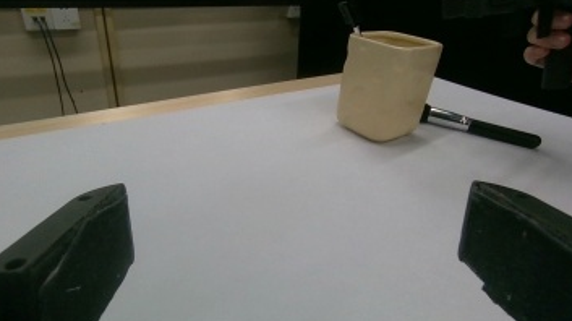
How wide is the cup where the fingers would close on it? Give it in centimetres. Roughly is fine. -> 9
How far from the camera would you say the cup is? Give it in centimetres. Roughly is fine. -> 36
